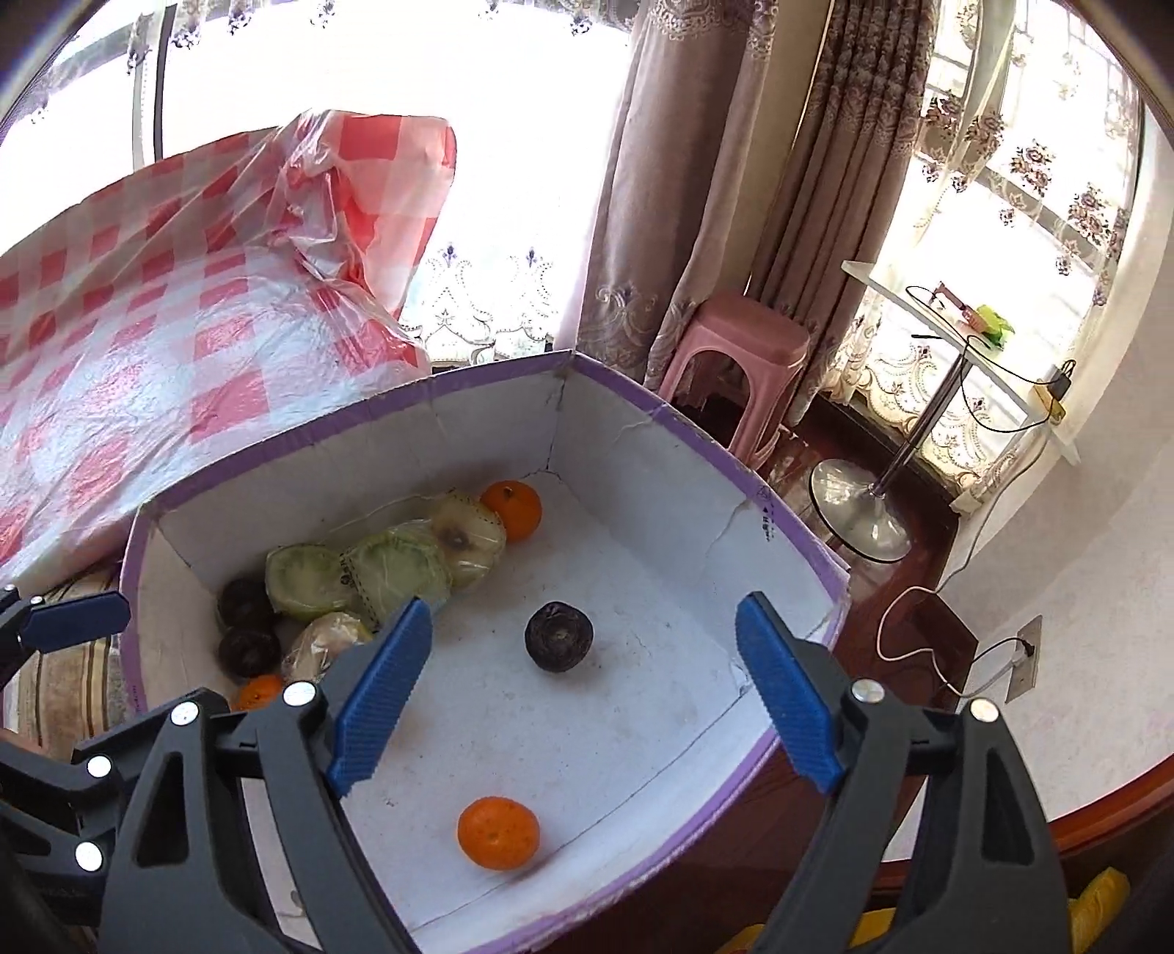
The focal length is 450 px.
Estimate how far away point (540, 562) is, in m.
0.318
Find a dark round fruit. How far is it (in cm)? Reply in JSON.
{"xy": [560, 630], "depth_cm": 25.8}
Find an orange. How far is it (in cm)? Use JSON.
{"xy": [495, 829], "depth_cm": 16.7}
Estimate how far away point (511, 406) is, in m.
0.307
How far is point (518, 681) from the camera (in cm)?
25.6
